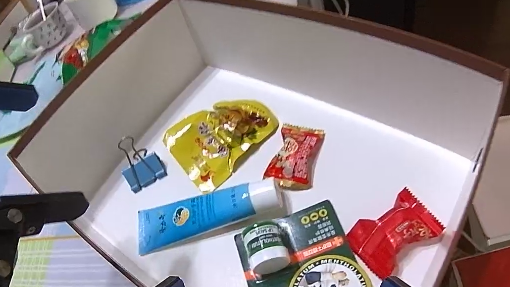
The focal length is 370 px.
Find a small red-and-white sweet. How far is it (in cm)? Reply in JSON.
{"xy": [295, 157], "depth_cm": 33.3}
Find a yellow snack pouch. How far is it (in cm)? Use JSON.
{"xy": [221, 140], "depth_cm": 35.8}
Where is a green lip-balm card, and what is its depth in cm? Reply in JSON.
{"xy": [310, 276], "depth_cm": 29.2}
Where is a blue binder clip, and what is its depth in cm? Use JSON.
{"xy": [141, 170], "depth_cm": 36.3}
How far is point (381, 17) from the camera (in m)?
1.031
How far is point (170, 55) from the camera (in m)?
0.392
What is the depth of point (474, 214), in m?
0.750
